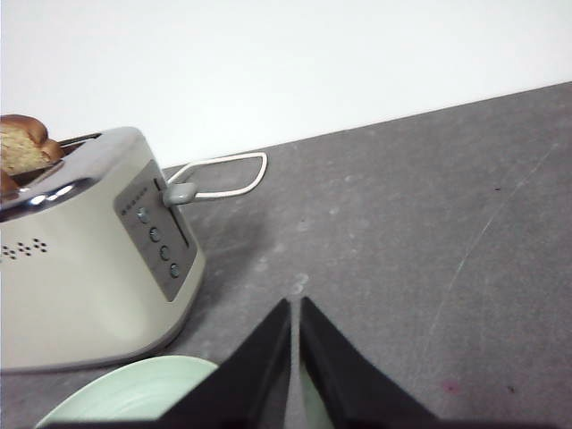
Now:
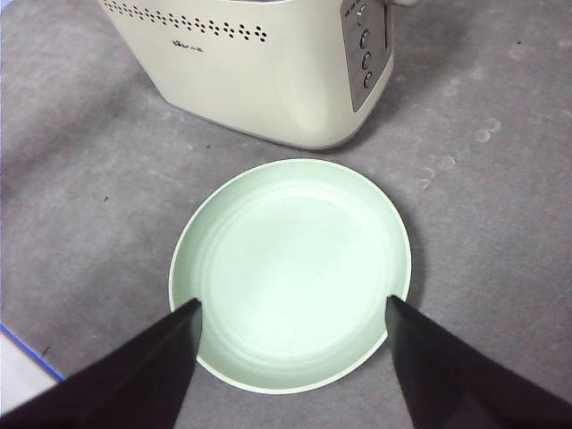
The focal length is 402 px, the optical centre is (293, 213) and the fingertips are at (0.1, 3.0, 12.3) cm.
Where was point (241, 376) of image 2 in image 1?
out of view
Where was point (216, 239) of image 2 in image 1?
out of view
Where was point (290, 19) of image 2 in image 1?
[65, 223]
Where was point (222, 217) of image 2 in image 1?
out of view
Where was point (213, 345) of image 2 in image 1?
out of view
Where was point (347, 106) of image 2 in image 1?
[158, 298]
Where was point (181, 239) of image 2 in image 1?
out of view
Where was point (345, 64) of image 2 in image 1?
[138, 256]
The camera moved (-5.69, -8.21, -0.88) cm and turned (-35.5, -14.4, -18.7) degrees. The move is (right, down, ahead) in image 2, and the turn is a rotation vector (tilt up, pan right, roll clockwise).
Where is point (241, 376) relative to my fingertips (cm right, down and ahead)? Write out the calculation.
Match in image 1: out of view, so can't triangulate
Depth by eye ≈ 29.7 cm
Right of the camera = (x − centre x) × depth ÷ focal length = (241 − 293) × 29.7 ÷ 402 = -3.8 cm
Down from the camera = (y − centre y) × depth ÷ focal length = (376 − 213) × 29.7 ÷ 402 = 12.0 cm
From the fingertips = (right, down, depth) − fingertips = (-3.8, 12.0, 29.7) − (0.1, 3.0, 12.3) = (-3.9, 9.0, 17.4) cm
Between the fingers? no
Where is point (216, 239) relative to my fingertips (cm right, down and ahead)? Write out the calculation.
Match in image 1: out of view, so can't triangulate
Depth by eye ≈ 36.9 cm
Right of the camera = (x − centre x) × depth ÷ focal length = (216 − 293) × 36.9 ÷ 402 = -7.1 cm
Down from the camera = (y − centre y) × depth ÷ focal length = (239 − 213) × 36.9 ÷ 402 = 2.4 cm
From the fingertips = (right, down, depth) − fingertips = (-7.1, 2.4, 36.9) − (0.1, 3.0, 12.3) = (-7.2, -0.6, 24.6) cm
Between the fingers? no
